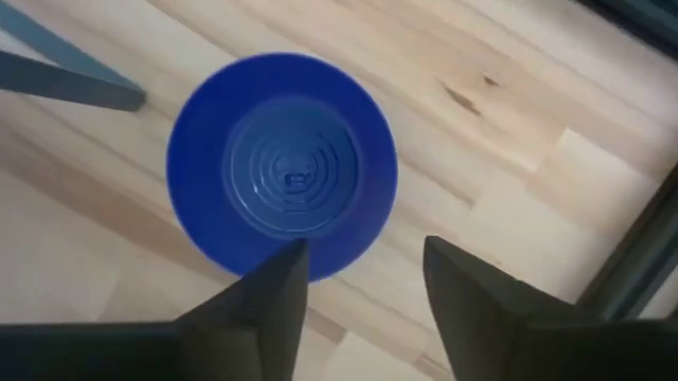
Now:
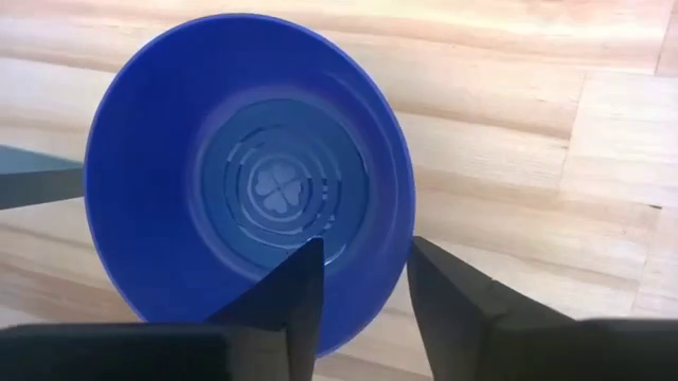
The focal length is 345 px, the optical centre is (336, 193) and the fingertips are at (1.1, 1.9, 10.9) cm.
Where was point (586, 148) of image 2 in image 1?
[480, 216]
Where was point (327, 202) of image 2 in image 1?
[322, 188]
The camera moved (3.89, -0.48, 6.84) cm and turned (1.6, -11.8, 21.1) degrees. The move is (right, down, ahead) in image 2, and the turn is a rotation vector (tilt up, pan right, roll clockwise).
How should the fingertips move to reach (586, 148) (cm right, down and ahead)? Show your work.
Match in image 1: (480, 216)
Lens distortion: small, but there's too little parallax to triangulate reliably
Depth ≈ 13.1 cm
Right of the camera = (x − centre x) × depth / focal length = (586 − 336) × 13.1 / 345 = 9.5 cm
Down from the camera = (y − centre y) × depth / focal length = (148 − 193) × 13.1 / 345 = -1.7 cm
Offset = (right, down, depth) − fingertips = (9.5, -1.7, 13.1) − (1.1, 1.9, 10.9) = (8.4, -3.6, 2.2) cm
Between the fingers? no
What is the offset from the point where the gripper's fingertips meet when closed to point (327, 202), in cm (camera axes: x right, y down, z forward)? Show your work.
Match in image 1: (322, 188)
Lens distortion: small
With the camera's turn undone = (322, 188) rotated by (-1.6, 11.8, -21.1) degrees = (393, 190)
Parallax in x = 393 − 327 = 66 px
Pixels from centre = 393 − 336 = 57 px
Depth = (focal length × move right − pixels from centre × move ahead) / parallax = (345 × 3.89 − 57 × 6.84) / 66 = (1342.05 − 389.88) / 66 = 952.17 / 66 = 14.4 cm
Right of the camera = (x − centre x) × depth / focal length = (327 − 336) × 14.4 / 345 = -0.4 cm
Down from the camera = (y − centre y) × depth / focal length = (202 − 193) × 14.4 / 345 = 0.4 cm
Offset = (right, down, depth) − fingertips = (-0.4, 0.4, 14.4) − (1.1, 1.9, 10.9) = (-1.5, -1.5, 3.5) cm
Between the fingers? no
